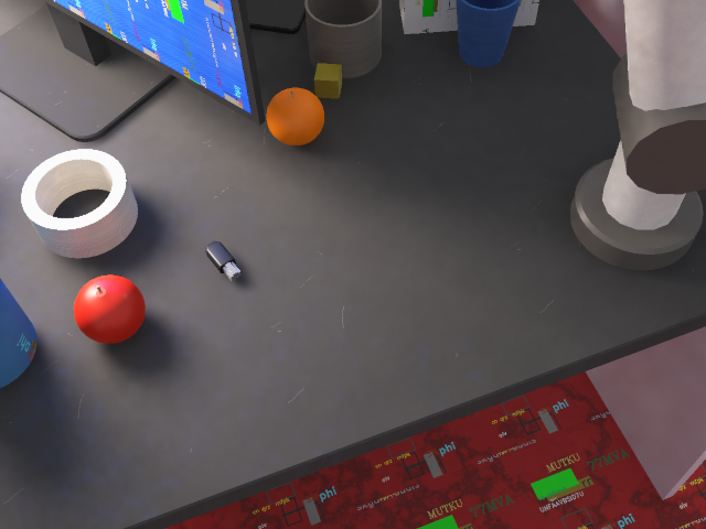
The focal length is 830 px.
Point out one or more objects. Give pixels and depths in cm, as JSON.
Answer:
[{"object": "plug", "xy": [223, 260], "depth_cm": 80.5}, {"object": "block", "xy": [328, 81], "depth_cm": 92.1}]

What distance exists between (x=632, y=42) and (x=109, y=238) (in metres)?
0.513

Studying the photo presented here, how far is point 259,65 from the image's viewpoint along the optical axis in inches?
38.47

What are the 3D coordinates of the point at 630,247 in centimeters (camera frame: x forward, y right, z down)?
(77.4, 25.9, -1.6)

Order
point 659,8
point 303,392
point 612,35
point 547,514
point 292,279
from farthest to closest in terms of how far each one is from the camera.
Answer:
point 547,514
point 612,35
point 292,279
point 303,392
point 659,8

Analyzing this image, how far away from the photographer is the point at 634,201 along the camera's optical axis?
0.757 meters

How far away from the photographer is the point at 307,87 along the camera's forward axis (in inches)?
37.56

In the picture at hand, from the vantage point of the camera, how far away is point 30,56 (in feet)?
3.225

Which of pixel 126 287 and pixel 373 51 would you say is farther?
pixel 373 51

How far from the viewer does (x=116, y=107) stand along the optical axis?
0.931 m

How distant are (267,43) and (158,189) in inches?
9.68

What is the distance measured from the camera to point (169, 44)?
0.800m

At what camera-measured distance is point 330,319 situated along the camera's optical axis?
0.780m

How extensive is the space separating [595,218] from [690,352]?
1.469ft

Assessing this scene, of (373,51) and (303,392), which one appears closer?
(303,392)

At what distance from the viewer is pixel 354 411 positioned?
2.384 ft

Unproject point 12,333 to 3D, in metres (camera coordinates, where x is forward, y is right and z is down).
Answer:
(0.719, -0.295, 0.060)

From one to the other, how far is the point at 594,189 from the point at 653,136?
15.8 centimetres
